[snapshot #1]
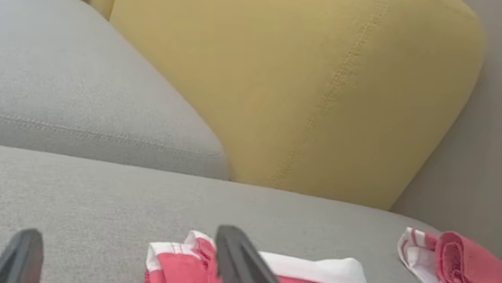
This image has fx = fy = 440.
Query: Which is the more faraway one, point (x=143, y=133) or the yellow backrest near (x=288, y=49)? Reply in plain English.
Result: In terms of distance to the camera, between point (x=143, y=133) and the yellow backrest near (x=288, y=49) the larger belongs to the yellow backrest near (x=288, y=49).
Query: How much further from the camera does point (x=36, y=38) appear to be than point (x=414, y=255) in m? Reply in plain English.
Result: Point (x=36, y=38) is more remote from the camera than point (x=414, y=255) by 0.259m.
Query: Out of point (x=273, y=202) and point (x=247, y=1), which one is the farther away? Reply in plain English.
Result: Comparing point (x=247, y=1) and point (x=273, y=202), the more distant object is point (x=247, y=1).
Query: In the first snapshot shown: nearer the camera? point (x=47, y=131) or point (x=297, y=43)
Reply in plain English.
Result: When point (x=47, y=131) and point (x=297, y=43) are compared by distance to the camera, the closer is point (x=47, y=131).
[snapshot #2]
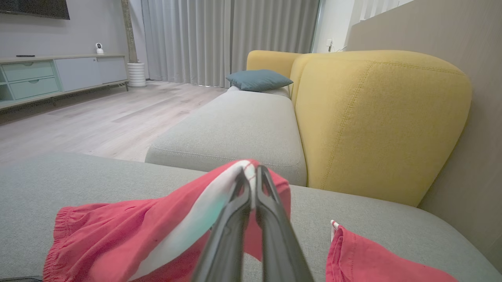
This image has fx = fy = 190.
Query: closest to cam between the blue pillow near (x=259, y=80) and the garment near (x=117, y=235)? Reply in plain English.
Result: Of the blue pillow near (x=259, y=80) and the garment near (x=117, y=235), the camera is closer to the garment.
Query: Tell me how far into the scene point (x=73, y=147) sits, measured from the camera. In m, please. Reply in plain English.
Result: The camera is separated from point (x=73, y=147) by 1.262m.
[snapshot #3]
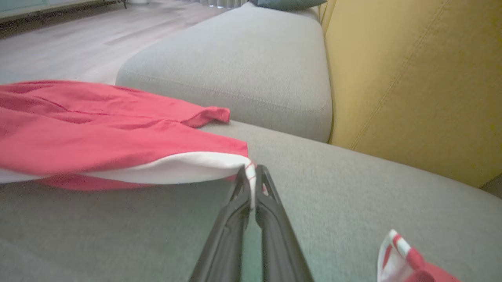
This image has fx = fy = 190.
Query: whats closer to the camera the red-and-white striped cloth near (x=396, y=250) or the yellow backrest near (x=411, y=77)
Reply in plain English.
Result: Comparing the red-and-white striped cloth near (x=396, y=250) with the yellow backrest near (x=411, y=77), the nearer to the camera is the red-and-white striped cloth.
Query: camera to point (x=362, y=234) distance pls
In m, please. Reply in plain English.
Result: The camera depth at point (x=362, y=234) is 0.173m.
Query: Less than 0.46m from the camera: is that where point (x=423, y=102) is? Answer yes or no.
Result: yes
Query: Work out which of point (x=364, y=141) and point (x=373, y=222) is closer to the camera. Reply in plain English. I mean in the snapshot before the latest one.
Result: When point (x=364, y=141) and point (x=373, y=222) are compared by distance to the camera, the closer is point (x=373, y=222).
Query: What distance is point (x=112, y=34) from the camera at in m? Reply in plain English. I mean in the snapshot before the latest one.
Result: The distance from the camera to point (x=112, y=34) is 2.743m.
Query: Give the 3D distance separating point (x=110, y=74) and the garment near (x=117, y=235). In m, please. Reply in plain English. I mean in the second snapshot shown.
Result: distance from point (x=110, y=74) to the garment near (x=117, y=235) is roughly 3.082m
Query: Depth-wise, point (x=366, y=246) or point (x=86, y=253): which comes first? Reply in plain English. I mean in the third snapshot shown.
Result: Of the two, point (x=366, y=246) and point (x=86, y=253), the one nearest the camera is point (x=86, y=253).
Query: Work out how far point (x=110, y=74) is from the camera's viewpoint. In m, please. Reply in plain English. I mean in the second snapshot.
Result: Seen from the camera, point (x=110, y=74) lies at a depth of 2.492m.
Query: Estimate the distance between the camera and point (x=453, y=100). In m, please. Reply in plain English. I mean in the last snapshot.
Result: The image puts point (x=453, y=100) at a depth of 0.271m.
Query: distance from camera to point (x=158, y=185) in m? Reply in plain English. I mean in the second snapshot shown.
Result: From where the picture was taken, point (x=158, y=185) is about 0.408m away.
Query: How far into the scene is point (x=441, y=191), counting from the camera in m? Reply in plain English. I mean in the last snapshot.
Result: Point (x=441, y=191) sits 0.249m from the camera.
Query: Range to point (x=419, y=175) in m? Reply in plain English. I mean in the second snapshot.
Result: Point (x=419, y=175) has a depth from the camera of 0.489m.
